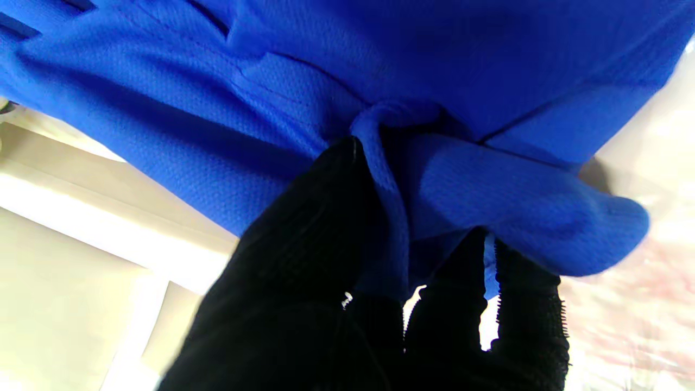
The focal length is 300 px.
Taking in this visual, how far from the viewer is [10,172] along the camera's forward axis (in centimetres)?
50.4

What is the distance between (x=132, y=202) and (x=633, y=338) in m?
0.650

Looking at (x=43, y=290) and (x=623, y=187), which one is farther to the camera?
(x=43, y=290)

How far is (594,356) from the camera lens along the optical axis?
24.7 cm

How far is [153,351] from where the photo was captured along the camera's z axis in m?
0.446

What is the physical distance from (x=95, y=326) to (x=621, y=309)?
0.621 meters

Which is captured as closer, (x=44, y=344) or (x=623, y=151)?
(x=623, y=151)

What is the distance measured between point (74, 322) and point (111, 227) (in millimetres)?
148

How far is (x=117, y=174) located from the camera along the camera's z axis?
526mm

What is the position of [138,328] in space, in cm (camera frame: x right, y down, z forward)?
(-32.7, 19.7, 45.3)

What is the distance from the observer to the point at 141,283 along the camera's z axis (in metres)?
0.477

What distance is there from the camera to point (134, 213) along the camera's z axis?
49.8 cm

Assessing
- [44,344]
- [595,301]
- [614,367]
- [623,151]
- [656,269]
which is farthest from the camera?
[44,344]

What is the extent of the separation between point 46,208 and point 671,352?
0.783 metres

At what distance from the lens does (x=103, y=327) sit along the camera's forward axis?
1.456 feet

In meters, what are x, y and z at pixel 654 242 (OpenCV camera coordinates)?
(0.119, 0.017, 0.115)

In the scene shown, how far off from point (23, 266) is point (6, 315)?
2.84 inches

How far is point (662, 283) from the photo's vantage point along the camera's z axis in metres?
0.132

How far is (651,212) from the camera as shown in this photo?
0.105 meters

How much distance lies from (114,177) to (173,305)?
252 mm

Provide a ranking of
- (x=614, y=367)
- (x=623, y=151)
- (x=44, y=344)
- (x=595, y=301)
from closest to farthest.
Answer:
(x=623, y=151), (x=595, y=301), (x=614, y=367), (x=44, y=344)

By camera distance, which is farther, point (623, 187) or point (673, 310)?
point (673, 310)

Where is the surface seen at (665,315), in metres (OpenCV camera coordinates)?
(0.164, 0.060, 0.151)
